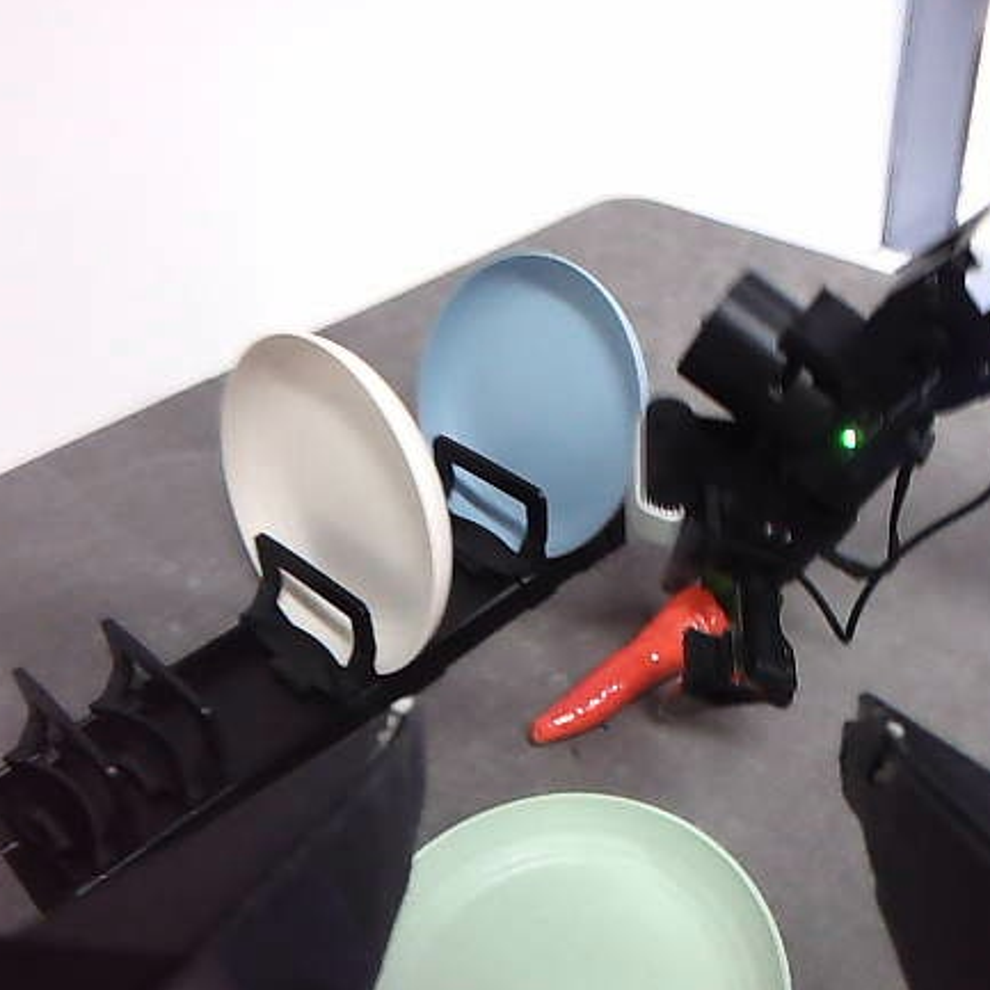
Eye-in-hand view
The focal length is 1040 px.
Input: Left or right of the gripper: the green plate located at (579, 931)? Reply in plain English.
Output: That's left.
Input: How far in front of the end effector tip, along its axis, is the green plate located at (579, 931) in centimetres? Reply in plain English.
Output: Approx. 28.6 cm.
Input: Determine, in the wrist camera frame, whether the TCP must shift up or down to point straight at the green plate located at (579, 931). Reply in plain English.
Output: Camera frame says down.
